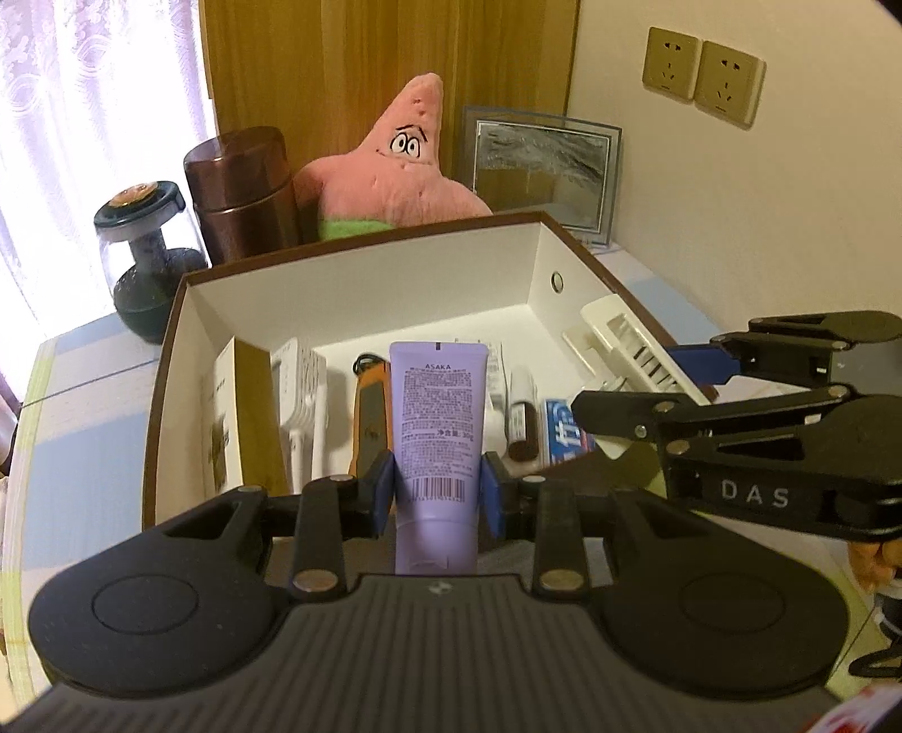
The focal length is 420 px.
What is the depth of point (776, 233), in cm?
34.0
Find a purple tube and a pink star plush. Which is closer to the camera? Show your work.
Purple tube: at (438, 418), depth ≈ 15.8 cm
Pink star plush: at (406, 169), depth ≈ 41.6 cm
Depths: 15.8 < 41.6
Closer: purple tube
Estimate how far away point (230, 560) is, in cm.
6.0
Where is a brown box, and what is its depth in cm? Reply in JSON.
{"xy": [361, 257], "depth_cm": 35.7}
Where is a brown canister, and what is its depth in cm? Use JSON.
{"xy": [243, 186], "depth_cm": 34.6}
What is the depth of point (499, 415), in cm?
33.6
